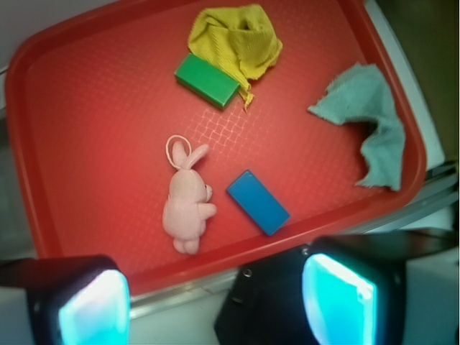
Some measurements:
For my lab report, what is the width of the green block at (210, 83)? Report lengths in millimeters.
roughly 29mm
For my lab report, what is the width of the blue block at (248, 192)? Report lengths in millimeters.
roughly 29mm
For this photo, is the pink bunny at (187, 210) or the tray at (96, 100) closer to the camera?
the pink bunny
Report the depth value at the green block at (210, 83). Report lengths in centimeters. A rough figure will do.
roughly 23cm
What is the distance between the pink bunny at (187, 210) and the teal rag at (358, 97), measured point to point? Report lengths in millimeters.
roughly 203mm
